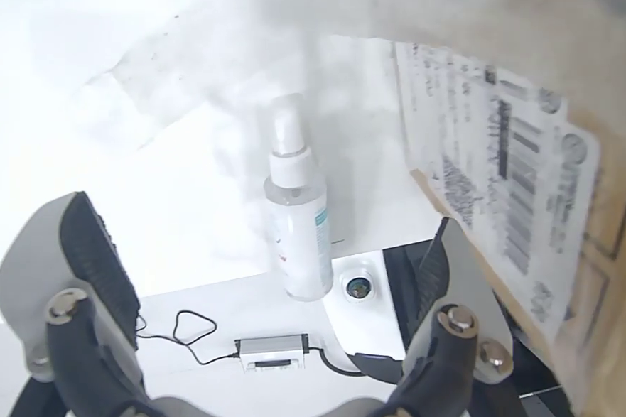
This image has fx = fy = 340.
How wide do my fingers need to spread to hold the small spray bottle?
Answer: About 3.8 cm.
how far away is the small spray bottle from the camera in this shot
Answer: The camera is 21.0 cm from the small spray bottle.
In the real world, how long is the small spray bottle?
Answer: I'd put the small spray bottle at 14.1 cm.
